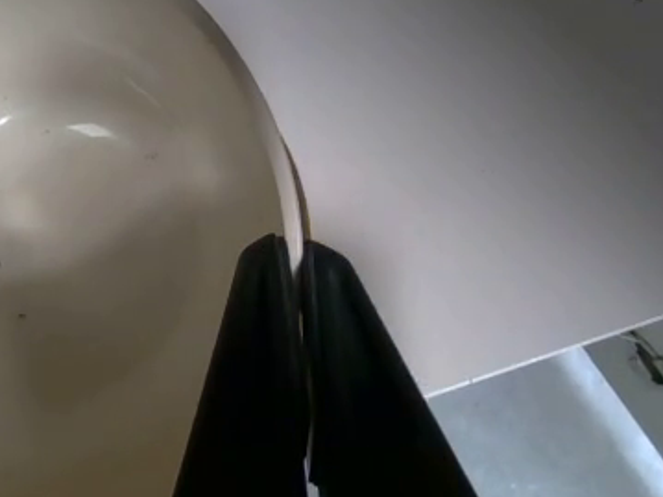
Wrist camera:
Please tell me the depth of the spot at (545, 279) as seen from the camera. 217 millimetres
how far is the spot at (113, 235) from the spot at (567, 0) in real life 183 millimetres
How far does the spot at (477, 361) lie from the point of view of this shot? 219 millimetres
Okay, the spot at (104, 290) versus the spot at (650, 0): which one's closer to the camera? The spot at (104, 290)
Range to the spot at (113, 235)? 189 millimetres
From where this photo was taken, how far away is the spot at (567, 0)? 236 millimetres
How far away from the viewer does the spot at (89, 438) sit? 169 millimetres
